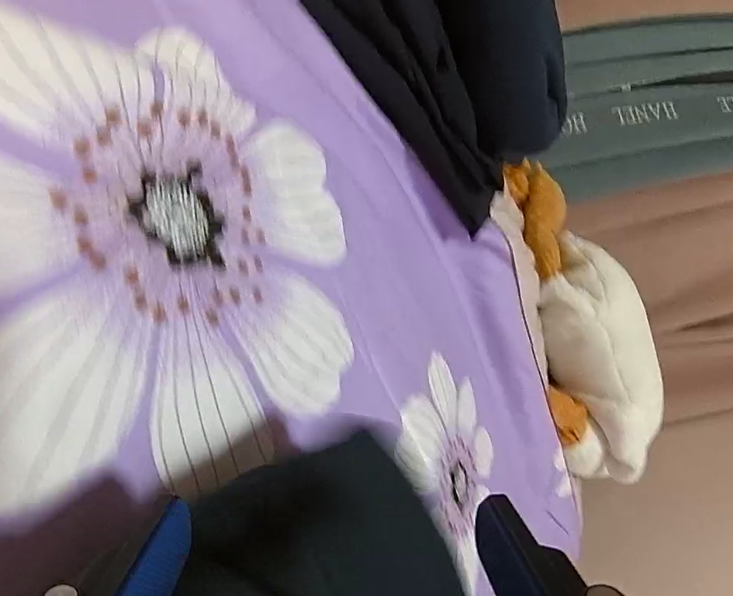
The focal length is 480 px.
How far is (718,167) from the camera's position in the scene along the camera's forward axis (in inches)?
38.18

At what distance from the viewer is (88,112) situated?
141 mm

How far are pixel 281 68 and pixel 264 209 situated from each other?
111 millimetres

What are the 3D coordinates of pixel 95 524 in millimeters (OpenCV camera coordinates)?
(-80, 63, 112)

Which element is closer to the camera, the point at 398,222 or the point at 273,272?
the point at 273,272

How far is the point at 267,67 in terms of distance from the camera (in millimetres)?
258

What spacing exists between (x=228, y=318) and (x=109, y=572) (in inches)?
5.11

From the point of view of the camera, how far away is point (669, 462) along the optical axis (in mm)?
1304

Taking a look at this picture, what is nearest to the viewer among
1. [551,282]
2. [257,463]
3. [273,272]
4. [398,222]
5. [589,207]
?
[257,463]

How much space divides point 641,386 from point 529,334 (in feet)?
1.001

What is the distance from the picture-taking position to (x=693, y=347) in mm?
1250

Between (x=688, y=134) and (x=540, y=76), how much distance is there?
90.1 centimetres

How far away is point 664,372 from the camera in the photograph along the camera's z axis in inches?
52.71

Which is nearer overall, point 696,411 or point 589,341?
point 589,341

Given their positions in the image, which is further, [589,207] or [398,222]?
[589,207]

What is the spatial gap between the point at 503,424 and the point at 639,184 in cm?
87.6

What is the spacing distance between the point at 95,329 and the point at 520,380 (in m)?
0.556

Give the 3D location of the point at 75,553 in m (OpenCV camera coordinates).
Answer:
(-0.082, 0.069, 0.102)

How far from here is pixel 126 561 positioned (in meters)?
0.075

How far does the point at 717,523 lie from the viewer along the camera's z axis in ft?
3.362

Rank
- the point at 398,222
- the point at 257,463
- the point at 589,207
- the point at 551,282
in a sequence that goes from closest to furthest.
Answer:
the point at 257,463 → the point at 398,222 → the point at 551,282 → the point at 589,207

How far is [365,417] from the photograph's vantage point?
27.4 cm

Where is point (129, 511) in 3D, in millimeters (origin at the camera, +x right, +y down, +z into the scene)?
(-74, 64, 124)
